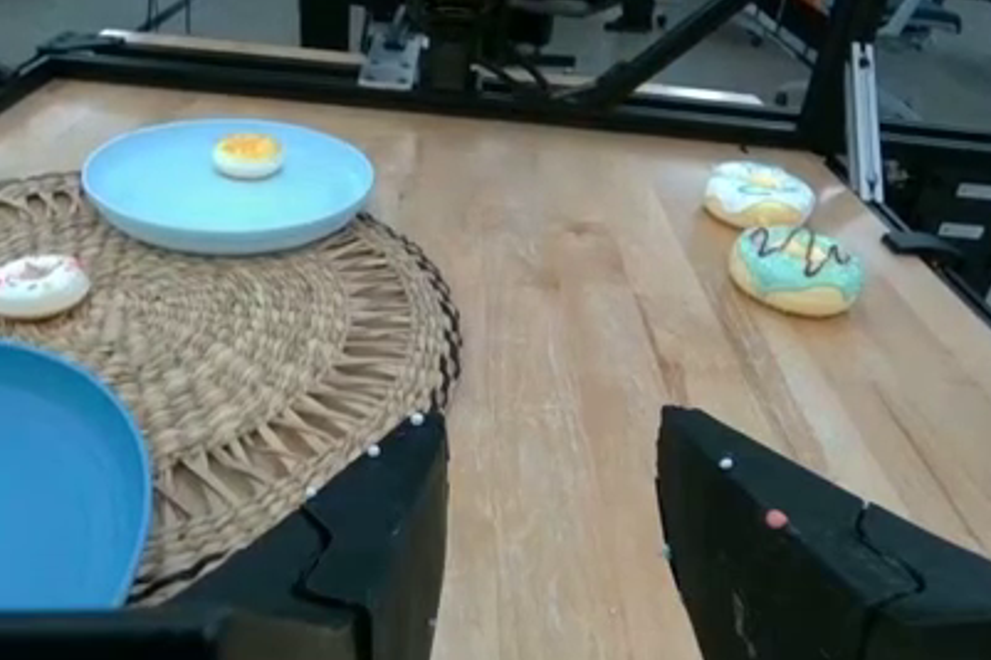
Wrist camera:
### Which way to the white pink-sprinkled donut located at <38, 283> from the tool tip, left or right?
Left.

### Would the gripper still be short of the white pink-sprinkled donut located at <38, 283> after advancing 55 centimeters in the direction it points? Return a boolean.
False

